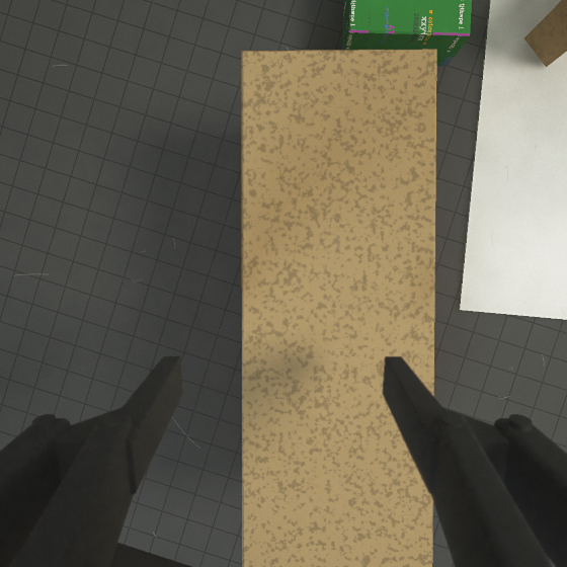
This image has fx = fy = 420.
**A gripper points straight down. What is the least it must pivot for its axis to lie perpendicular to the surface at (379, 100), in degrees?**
0 degrees

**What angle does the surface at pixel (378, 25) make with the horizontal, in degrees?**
1 degree

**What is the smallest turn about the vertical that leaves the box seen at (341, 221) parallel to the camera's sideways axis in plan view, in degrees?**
90 degrees

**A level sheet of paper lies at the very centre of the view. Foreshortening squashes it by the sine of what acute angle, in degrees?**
88 degrees

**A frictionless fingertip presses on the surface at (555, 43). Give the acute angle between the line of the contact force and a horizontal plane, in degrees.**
0 degrees

